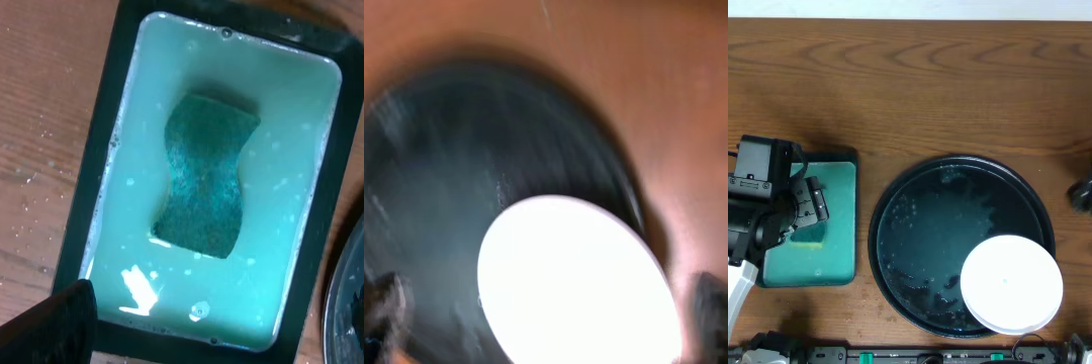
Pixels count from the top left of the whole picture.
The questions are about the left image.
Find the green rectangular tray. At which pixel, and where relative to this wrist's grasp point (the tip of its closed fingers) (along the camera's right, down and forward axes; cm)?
(102, 150), offset (-7.4, -5.9, 17.8)

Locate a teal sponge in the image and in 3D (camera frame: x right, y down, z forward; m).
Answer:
(202,174), at (0.016, -0.006, 0.251)

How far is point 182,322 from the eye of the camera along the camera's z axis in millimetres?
278

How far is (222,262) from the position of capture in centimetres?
27.3

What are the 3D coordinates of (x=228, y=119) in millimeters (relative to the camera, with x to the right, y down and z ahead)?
(36, -48, 253)

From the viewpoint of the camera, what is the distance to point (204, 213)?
252mm

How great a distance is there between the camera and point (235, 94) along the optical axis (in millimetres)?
265

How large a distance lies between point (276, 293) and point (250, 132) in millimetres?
137

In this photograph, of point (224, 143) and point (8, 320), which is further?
point (8, 320)

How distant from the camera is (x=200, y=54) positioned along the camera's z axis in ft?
0.868

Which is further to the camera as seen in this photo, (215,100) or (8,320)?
(8,320)

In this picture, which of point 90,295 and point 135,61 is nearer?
point 90,295

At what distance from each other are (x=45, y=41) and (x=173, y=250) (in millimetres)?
198

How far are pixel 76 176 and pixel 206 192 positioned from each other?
0.364 ft

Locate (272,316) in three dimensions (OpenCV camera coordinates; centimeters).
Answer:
(7.8, 11.6, 27.3)

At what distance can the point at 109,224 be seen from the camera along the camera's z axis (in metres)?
0.277

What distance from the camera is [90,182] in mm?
274

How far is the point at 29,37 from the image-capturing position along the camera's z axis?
0.280 metres

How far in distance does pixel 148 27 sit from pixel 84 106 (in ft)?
0.269
